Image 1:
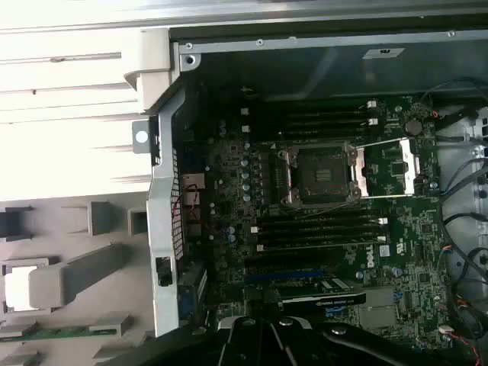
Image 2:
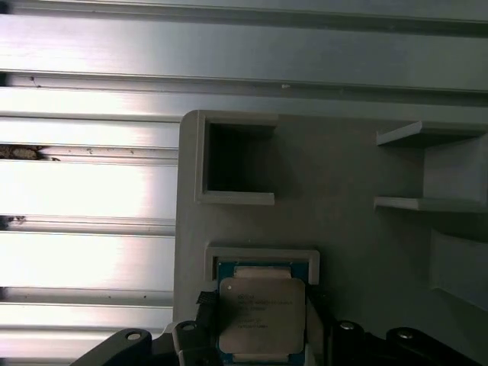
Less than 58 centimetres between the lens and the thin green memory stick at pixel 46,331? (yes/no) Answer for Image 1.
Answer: Yes.
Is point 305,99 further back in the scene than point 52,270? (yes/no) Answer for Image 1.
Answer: Yes.
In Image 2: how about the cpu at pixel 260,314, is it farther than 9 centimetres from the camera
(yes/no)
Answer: Yes.
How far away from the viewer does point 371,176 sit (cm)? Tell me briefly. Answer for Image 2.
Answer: By my estimate, point 371,176 is 16.3 centimetres from the camera.
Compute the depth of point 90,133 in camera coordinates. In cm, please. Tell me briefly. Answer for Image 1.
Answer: The z-distance from the camera to point 90,133 is 37.2 centimetres.
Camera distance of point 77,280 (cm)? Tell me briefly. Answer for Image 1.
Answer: Point 77,280 is at a depth of 24.6 centimetres.
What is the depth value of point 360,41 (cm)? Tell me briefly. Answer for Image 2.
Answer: In camera coordinates, point 360,41 has a depth of 16.8 centimetres.
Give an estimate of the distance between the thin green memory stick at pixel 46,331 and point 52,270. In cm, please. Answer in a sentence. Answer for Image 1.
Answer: Between the thin green memory stick at pixel 46,331 and point 52,270, the distance is 18.7 centimetres.
